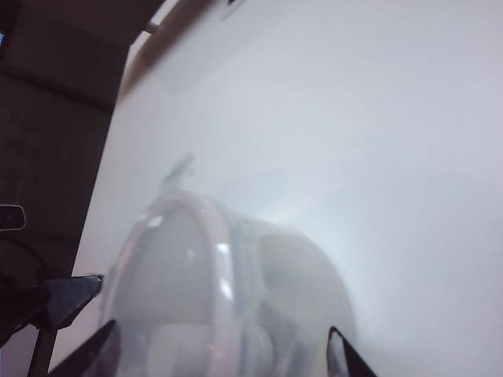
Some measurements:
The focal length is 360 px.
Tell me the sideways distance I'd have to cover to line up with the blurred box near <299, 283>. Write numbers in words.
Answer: Three centimetres right.
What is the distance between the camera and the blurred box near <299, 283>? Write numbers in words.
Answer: Twenty-two centimetres.
